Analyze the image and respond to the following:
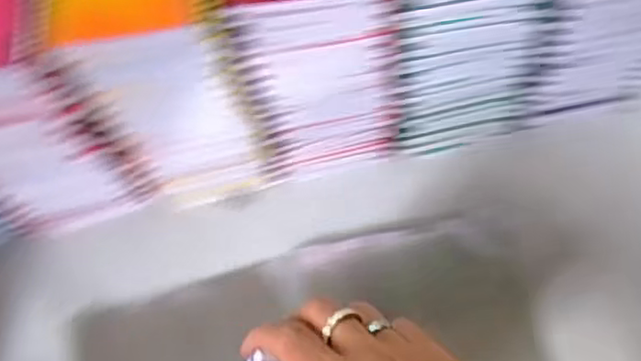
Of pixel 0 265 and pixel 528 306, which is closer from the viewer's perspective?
pixel 528 306

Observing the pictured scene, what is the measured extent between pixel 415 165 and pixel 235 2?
0.232 metres

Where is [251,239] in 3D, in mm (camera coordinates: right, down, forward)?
(-61, 52, 601)

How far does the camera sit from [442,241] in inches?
19.51

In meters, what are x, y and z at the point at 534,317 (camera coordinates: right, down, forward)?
(0.147, 0.094, 0.459)

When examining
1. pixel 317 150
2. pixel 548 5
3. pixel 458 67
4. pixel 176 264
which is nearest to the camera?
pixel 548 5

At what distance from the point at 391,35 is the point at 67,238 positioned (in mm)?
312

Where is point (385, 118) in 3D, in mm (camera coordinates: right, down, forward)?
(48, -45, 488)

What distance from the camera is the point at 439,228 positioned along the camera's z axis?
0.498m

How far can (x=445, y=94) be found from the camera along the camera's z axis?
0.477 metres

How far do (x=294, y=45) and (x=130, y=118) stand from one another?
12.2 cm

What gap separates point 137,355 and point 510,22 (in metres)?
0.340

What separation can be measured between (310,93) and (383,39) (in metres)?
0.064

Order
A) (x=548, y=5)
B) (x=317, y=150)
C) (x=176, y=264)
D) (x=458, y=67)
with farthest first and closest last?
(x=176, y=264), (x=317, y=150), (x=458, y=67), (x=548, y=5)

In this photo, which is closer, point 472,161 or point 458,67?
point 458,67

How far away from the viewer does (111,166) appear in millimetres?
460

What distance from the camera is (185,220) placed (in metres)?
0.570

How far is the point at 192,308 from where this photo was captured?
1.682 ft

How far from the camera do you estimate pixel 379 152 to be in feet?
1.705

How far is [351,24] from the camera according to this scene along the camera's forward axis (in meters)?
0.386

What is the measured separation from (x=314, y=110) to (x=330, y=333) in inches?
8.00

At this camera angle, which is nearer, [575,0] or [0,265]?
[575,0]

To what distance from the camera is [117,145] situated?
0.451m
